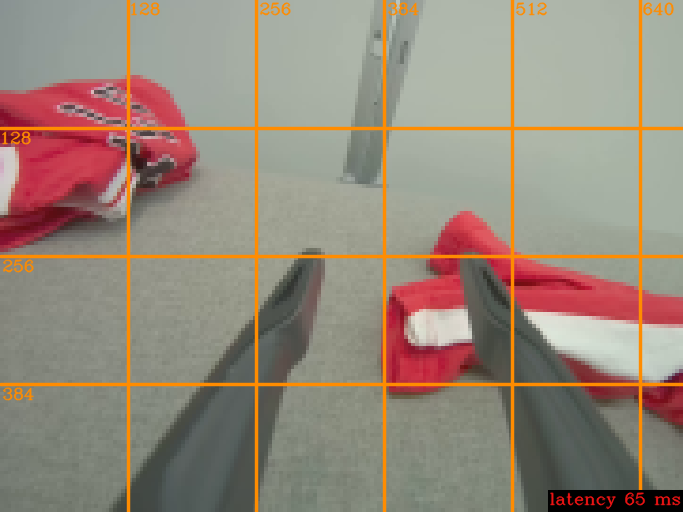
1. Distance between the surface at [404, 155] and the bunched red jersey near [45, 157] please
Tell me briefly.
About 568 mm apart.
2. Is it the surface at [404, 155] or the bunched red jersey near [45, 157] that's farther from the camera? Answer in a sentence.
I'd go with the surface at [404, 155].
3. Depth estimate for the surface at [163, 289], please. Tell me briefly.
224 mm, roughly.
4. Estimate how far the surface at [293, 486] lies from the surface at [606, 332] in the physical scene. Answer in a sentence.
I'd say 189 mm.
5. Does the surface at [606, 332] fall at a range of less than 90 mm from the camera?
No.
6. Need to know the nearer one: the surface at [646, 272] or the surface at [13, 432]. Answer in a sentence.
The surface at [13, 432] is closer to the camera.
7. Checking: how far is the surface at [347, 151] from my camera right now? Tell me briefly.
About 682 mm.
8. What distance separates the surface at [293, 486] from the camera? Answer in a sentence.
The depth is 152 mm.
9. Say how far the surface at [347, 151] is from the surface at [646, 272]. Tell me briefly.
Straight line: 521 mm.
